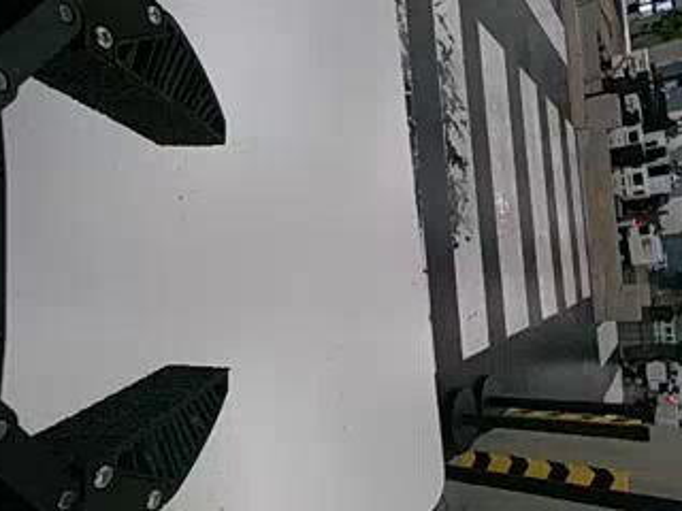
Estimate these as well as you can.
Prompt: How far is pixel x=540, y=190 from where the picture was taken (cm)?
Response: 413.0

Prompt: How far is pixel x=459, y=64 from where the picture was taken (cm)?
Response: 284.3

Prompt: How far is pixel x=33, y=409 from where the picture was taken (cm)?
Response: 29.8

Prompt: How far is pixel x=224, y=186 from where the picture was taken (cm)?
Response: 42.3

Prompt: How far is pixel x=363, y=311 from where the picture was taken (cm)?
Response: 56.2

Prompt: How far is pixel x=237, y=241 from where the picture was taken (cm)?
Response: 42.8

